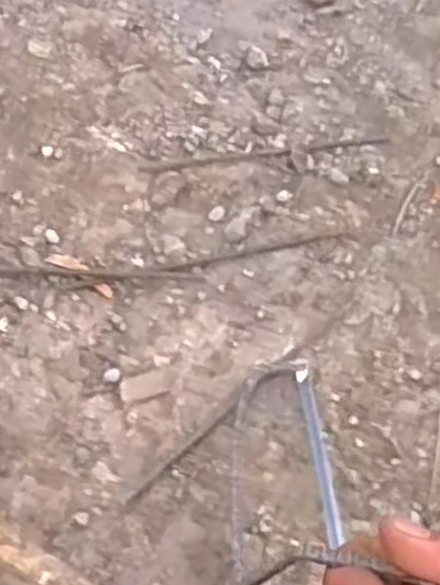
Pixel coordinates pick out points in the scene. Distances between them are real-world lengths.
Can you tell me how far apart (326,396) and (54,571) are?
31.2cm

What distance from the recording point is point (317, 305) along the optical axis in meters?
0.858

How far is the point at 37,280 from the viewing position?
2.644ft

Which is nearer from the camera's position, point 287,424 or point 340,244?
point 287,424

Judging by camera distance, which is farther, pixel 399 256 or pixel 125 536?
pixel 399 256

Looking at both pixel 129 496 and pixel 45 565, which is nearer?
pixel 45 565

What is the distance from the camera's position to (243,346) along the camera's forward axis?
32.16 inches

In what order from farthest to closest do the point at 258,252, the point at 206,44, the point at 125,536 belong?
the point at 206,44
the point at 258,252
the point at 125,536

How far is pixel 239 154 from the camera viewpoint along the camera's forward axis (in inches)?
36.97

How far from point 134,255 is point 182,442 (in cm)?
20.9

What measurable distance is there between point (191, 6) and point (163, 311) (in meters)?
0.459

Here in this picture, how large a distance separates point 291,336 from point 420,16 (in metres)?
0.538

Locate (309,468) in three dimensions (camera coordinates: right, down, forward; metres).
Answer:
(0.079, 0.155, 0.742)

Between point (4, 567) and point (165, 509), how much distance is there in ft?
0.501

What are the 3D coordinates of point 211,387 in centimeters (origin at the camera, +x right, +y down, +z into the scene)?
(-0.8, 8.9, 79.1)

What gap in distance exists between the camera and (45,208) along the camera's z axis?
850 mm

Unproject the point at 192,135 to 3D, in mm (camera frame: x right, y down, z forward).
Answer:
(-32, -182, 943)

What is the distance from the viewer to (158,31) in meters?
1.024

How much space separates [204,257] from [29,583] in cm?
37.4

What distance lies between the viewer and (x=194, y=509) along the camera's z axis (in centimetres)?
72.0

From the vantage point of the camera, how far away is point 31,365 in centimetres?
76.6

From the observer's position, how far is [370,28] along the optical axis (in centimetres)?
107.7

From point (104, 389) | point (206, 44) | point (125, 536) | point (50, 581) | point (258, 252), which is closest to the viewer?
point (50, 581)
